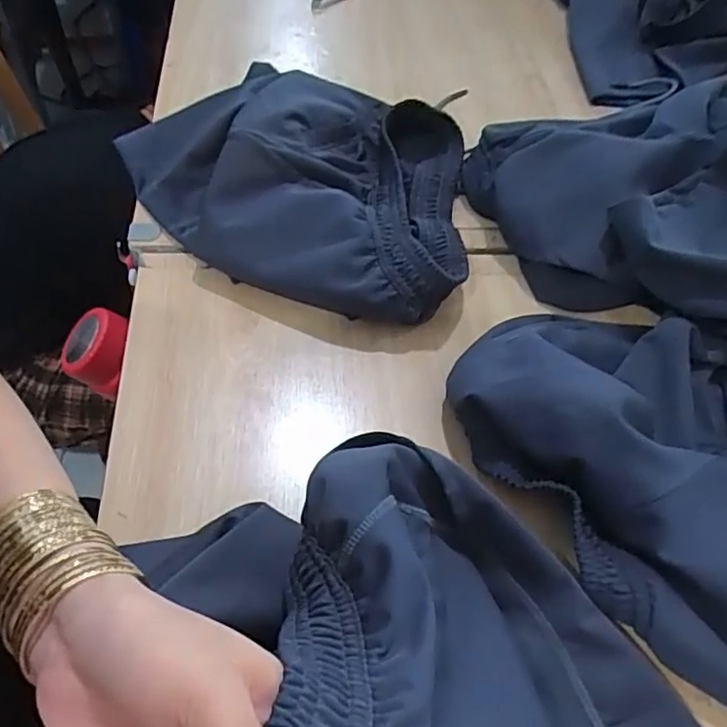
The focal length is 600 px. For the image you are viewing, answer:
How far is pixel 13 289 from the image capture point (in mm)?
1091

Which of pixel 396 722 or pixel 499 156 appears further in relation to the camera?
pixel 499 156

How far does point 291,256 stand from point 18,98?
3.208 feet

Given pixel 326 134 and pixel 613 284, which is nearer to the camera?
pixel 613 284

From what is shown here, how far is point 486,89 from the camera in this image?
2.392ft

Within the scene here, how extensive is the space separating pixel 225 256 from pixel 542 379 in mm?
270

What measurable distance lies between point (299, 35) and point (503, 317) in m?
0.520

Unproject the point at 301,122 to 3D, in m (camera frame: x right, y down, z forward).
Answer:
(-0.061, -0.232, 0.574)

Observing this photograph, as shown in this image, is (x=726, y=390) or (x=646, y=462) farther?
(x=726, y=390)

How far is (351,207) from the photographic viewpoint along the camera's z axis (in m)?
0.505

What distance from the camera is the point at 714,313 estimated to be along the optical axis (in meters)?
0.483

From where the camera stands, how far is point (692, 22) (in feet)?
2.511

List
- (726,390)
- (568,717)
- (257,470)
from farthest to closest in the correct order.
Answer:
(726,390), (257,470), (568,717)

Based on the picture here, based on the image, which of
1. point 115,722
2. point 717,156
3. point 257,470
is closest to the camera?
point 115,722

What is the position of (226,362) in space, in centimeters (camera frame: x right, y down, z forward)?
(-10.8, -0.1, 46.6)

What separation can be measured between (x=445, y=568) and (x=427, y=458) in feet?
0.204

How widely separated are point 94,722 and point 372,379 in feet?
1.022

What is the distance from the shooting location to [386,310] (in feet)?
1.563

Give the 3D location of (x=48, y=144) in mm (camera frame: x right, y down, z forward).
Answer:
(-525, -365, 959)

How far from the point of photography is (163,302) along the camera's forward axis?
0.493 meters

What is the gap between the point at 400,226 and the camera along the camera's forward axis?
50.9cm

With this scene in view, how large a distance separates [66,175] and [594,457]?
0.962 m

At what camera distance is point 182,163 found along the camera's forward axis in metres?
0.571
